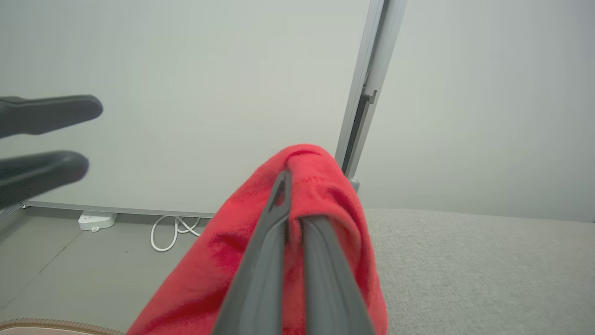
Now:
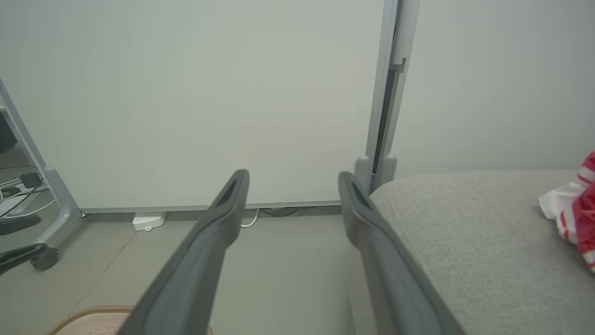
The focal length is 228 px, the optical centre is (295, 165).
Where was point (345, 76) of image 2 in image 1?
[318, 99]
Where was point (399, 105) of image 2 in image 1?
[366, 133]
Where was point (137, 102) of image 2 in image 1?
[95, 95]
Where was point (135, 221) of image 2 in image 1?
[82, 220]
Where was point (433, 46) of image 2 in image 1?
[403, 82]
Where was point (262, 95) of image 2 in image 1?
[233, 105]
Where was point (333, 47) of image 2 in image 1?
[309, 70]
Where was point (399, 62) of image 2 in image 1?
[370, 93]
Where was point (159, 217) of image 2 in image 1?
[108, 218]
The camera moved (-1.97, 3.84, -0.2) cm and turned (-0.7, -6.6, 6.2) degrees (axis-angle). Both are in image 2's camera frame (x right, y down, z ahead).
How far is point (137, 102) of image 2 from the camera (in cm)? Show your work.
Same point in image 1: (95, 95)
Lens distortion: too large to triangulate
Estimated depth ≈ 57.7 cm
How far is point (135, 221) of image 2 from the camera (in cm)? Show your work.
Same point in image 1: (82, 220)
Lens distortion: too large to triangulate
Estimated depth ≈ 76.1 cm
